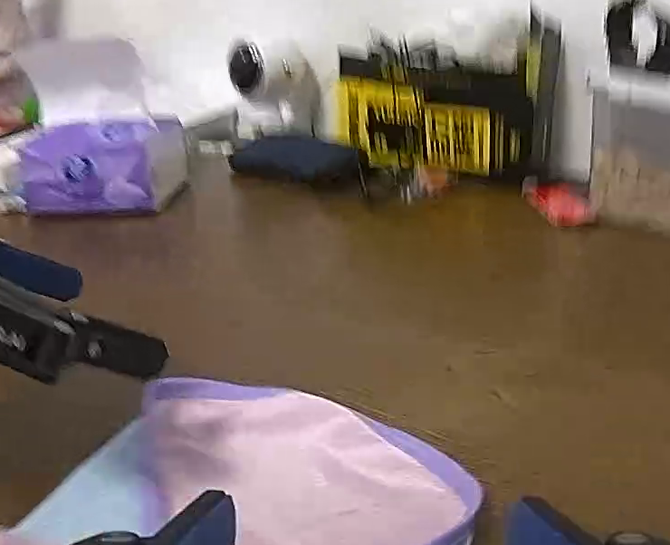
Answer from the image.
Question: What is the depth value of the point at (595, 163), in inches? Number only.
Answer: 20.3

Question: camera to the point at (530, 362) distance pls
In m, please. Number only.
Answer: 0.353

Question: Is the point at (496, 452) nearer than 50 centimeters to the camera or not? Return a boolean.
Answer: True

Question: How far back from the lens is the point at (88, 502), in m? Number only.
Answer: 0.269

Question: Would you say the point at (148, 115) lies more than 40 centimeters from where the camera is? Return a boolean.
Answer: True

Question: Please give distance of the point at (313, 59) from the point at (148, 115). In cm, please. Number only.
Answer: 22.9

